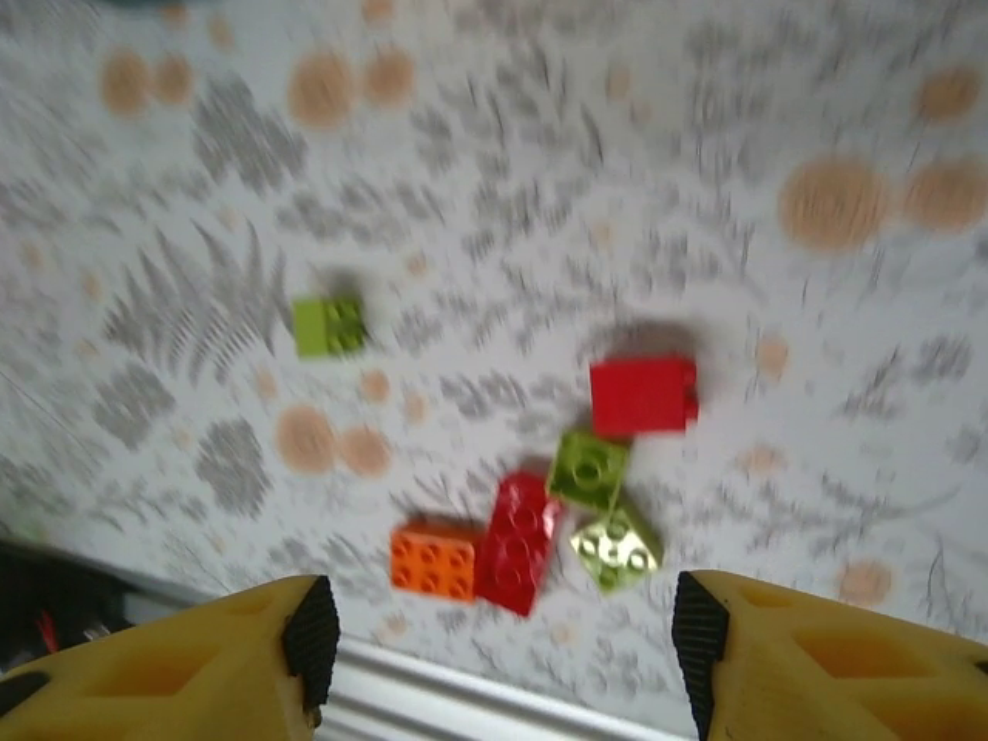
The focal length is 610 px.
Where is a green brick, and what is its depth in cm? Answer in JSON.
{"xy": [588, 466], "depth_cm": 27.7}
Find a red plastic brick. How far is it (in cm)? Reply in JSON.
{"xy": [513, 559], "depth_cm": 29.0}
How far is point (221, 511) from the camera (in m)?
0.379
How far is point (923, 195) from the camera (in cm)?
23.7
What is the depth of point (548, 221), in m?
0.290
